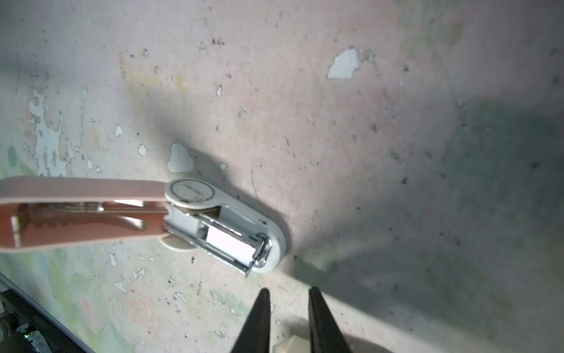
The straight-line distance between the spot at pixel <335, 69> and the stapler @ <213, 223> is 0.084 m.
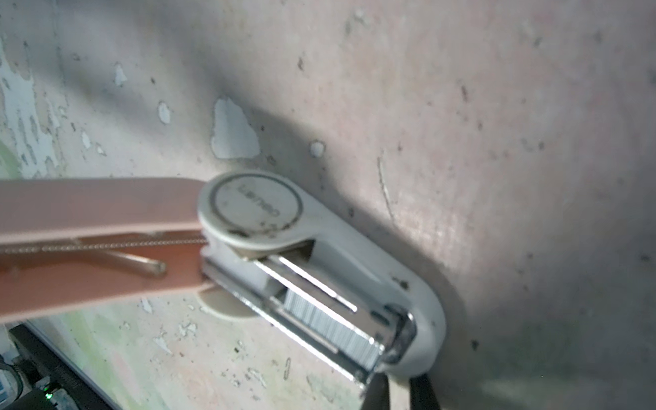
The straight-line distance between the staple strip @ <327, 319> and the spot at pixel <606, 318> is 0.062 m.
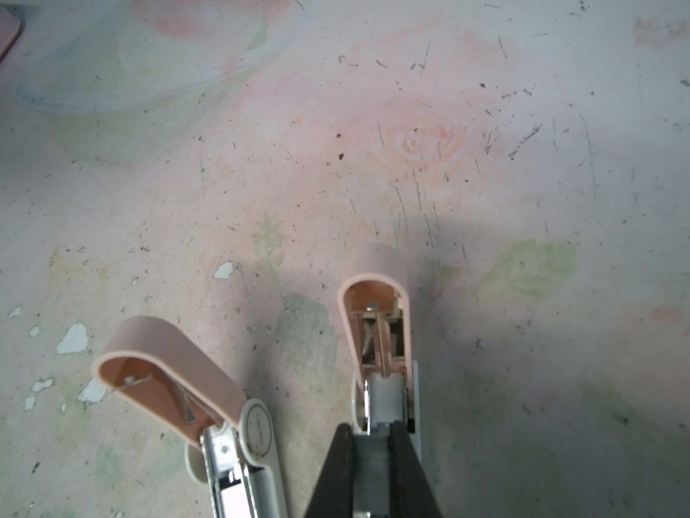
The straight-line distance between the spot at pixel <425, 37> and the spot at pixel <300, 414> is 0.239 m.
